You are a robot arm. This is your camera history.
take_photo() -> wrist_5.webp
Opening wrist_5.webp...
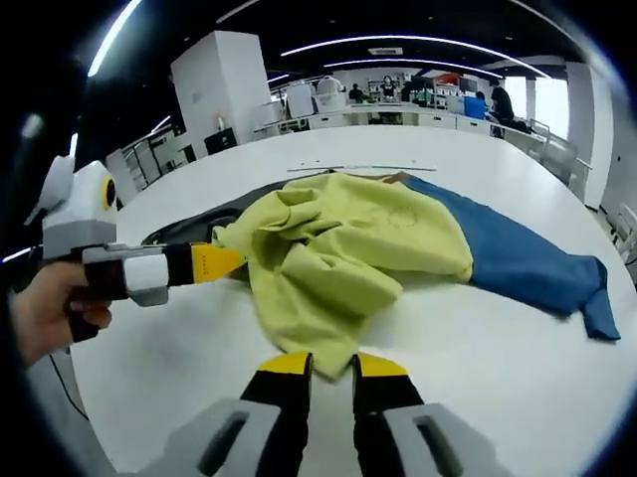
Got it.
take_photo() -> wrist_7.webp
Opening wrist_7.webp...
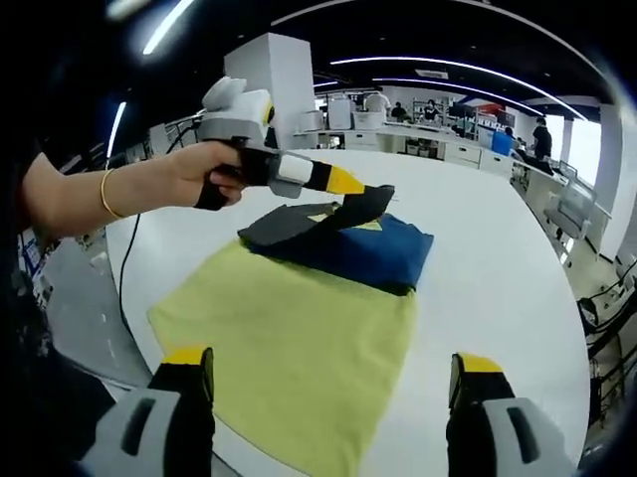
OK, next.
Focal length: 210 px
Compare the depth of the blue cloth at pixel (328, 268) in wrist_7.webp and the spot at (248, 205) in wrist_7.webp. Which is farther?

spot at (248, 205) in wrist_7.webp

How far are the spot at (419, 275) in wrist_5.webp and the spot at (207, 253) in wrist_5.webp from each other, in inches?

6.3

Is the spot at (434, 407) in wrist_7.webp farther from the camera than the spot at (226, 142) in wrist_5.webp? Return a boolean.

False

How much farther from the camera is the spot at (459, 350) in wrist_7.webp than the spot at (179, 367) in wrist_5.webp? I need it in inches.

2.1

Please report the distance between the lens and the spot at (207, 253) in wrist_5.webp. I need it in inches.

5.1

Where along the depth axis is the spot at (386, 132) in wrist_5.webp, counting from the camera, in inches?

24.1

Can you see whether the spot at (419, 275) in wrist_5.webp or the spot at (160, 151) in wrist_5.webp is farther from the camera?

spot at (160, 151) in wrist_5.webp

